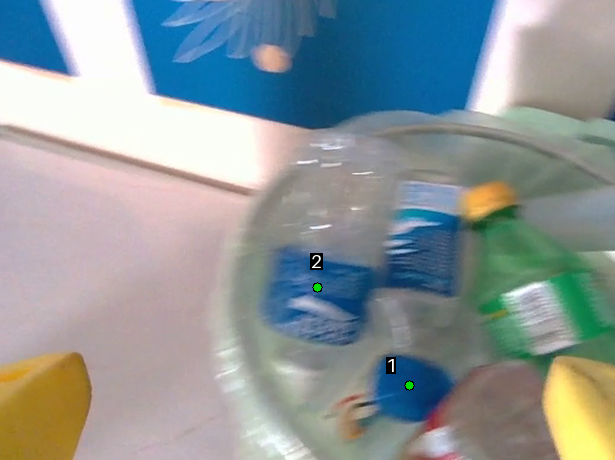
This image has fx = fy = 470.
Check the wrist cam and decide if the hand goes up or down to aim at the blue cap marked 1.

Down.

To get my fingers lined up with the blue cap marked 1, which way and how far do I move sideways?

Right by 46 mm.

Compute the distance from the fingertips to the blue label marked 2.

About 165 mm.

